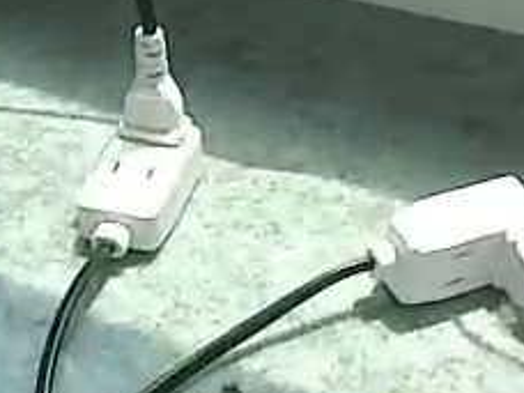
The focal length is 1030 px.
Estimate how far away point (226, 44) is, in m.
0.397
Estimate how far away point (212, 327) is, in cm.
29.7
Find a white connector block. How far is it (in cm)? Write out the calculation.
Pixel: (136, 189)
Edges: (99, 159), (184, 204)
Span in the image = √((184 − 99)² + (204 − 159)²) = 96 px
True span ≈ 3.2 cm
Depth = focal length × true span / span in the image = 1030 × 3.2 / 96 = 34.3 cm
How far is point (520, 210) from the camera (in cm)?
30.7
